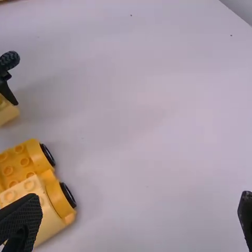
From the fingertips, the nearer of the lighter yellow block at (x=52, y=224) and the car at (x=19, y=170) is the lighter yellow block.
